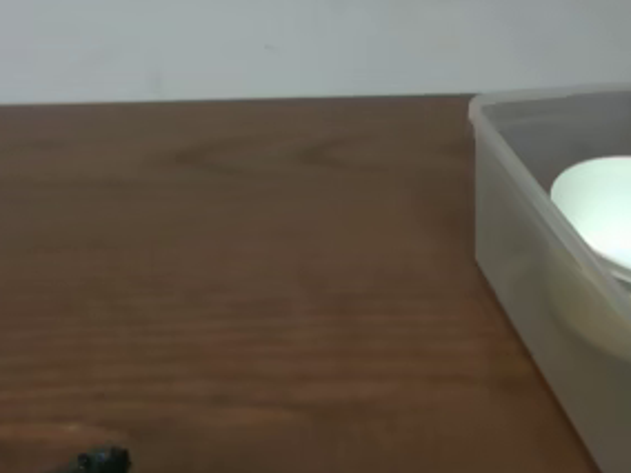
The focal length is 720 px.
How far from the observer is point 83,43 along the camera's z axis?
1.884ft

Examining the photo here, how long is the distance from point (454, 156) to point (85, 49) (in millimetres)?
285

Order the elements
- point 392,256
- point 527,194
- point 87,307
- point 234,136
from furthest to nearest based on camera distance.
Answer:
point 234,136
point 392,256
point 87,307
point 527,194

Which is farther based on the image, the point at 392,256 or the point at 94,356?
the point at 392,256

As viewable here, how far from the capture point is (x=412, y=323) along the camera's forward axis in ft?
1.231

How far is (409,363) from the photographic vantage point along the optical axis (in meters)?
0.352

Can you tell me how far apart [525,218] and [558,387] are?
7.9 cm

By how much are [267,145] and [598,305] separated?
33.7 cm

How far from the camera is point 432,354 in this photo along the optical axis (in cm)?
35.6

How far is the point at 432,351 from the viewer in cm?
35.7

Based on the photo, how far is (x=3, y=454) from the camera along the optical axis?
322mm

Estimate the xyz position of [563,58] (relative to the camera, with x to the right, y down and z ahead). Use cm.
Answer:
(21.3, -15.4, 59.3)

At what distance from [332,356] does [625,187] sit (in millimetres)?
183

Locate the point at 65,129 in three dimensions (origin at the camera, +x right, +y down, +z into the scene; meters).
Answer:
(-0.175, -0.077, 0.563)

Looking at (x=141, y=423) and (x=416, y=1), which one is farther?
(x=416, y=1)

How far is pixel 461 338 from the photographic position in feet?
1.192

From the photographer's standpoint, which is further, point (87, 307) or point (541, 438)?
point (87, 307)

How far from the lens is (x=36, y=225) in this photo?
1.517 ft

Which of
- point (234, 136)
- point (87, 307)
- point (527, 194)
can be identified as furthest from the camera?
point (234, 136)

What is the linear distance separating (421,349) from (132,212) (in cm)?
20.9

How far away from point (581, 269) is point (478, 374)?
0.346 ft

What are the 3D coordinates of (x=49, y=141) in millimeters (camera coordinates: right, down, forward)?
(-181, -67, 550)

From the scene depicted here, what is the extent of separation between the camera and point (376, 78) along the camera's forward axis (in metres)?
0.597
